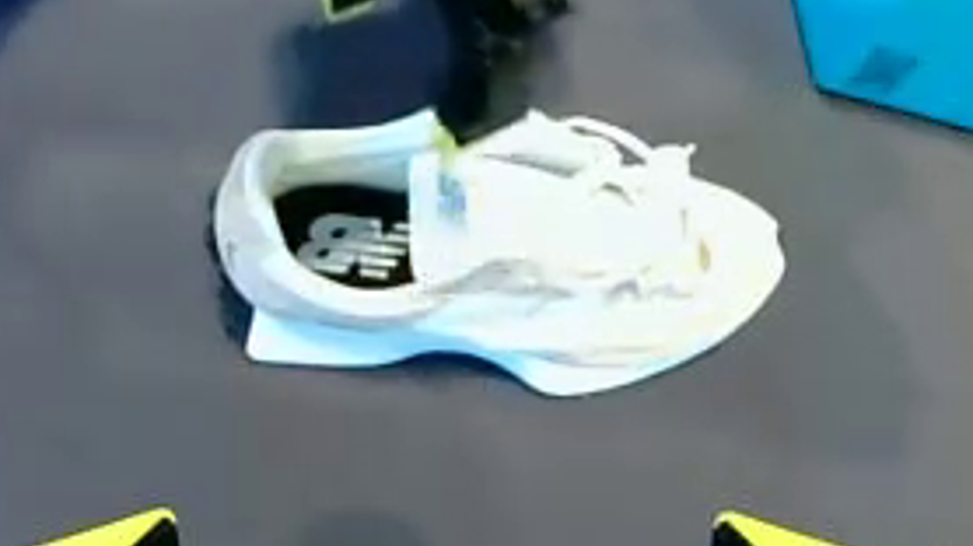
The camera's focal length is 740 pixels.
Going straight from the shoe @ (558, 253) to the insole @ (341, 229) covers 111 mm.
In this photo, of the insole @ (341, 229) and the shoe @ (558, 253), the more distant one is the insole.
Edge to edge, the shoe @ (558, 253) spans 105 mm.
